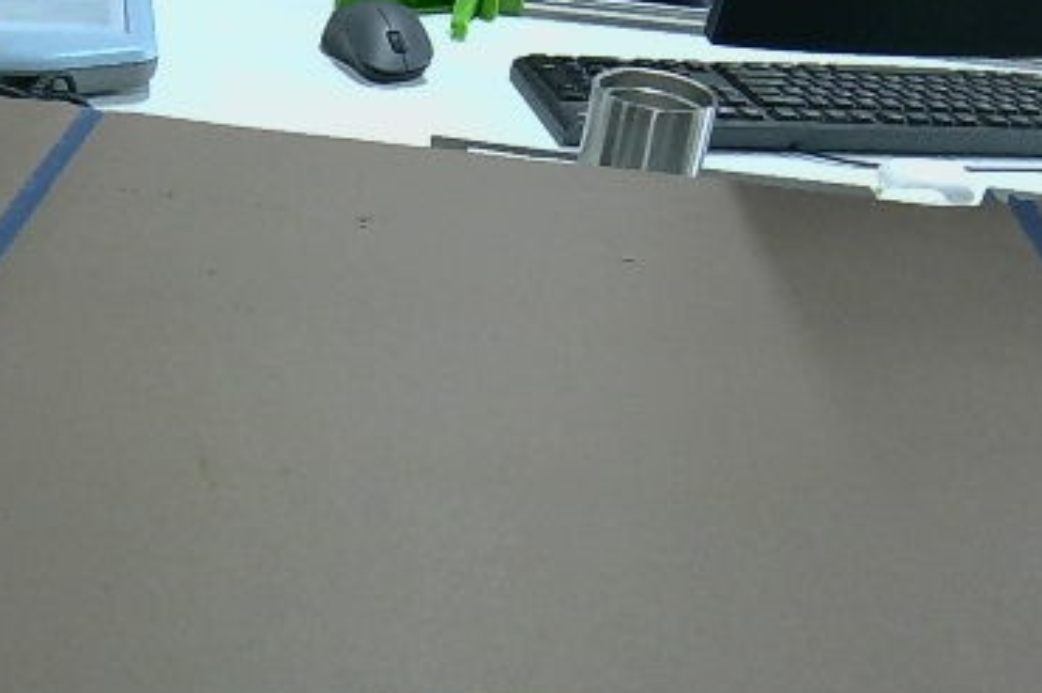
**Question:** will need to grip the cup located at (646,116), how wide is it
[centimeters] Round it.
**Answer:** 5 centimeters

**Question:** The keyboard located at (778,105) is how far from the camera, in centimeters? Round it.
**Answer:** 91 centimeters

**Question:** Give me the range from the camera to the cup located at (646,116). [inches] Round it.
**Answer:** 23 inches

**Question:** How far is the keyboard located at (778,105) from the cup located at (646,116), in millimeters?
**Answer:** 367 millimeters

